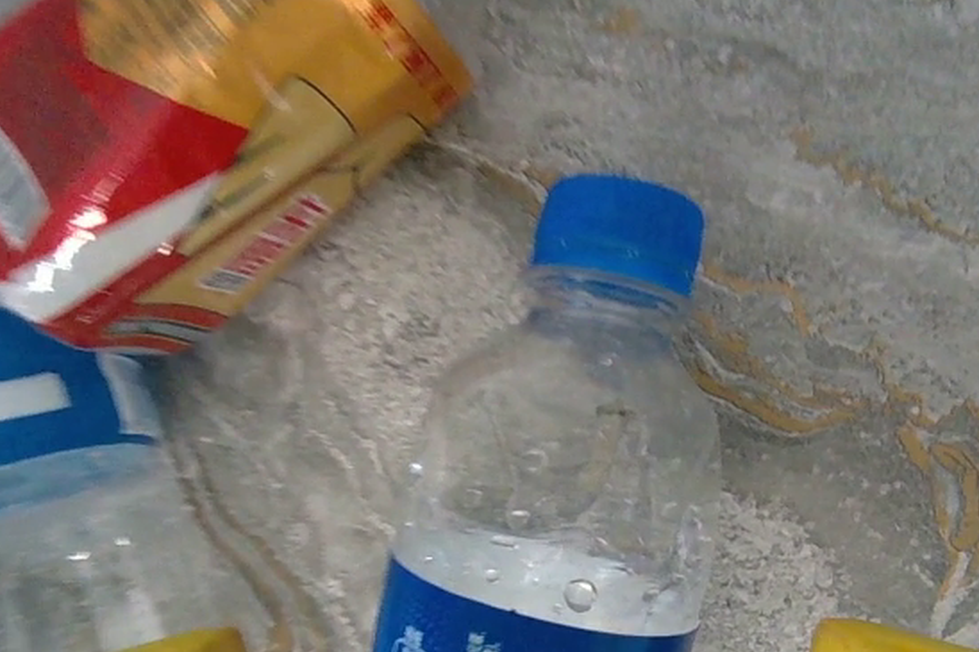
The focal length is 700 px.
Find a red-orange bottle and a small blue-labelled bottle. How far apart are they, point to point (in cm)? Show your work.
Red-orange bottle: pixel (145, 165), depth ≈ 11.6 cm
Small blue-labelled bottle: pixel (545, 610), depth ≈ 10.1 cm
Offset in the image plane ≈ 9.6 cm
Depth offset = 11.6 - 10.1 = 1.5 cm
Distance = sqrt(offset in the image plane^2 + depth offset^2) = sqrt(9.6^2 + 1.5^2) = 9.7 cm
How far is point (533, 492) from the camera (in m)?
0.107
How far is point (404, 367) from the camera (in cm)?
16.3
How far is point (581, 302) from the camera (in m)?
0.120
